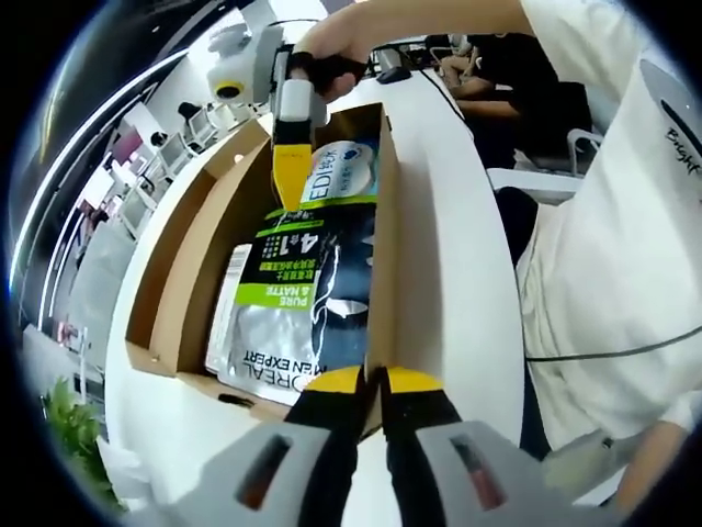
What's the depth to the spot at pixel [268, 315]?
14.9 centimeters

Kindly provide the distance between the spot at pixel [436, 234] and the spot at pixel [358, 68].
18.6 centimeters

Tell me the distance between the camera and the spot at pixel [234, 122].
315.9 centimeters

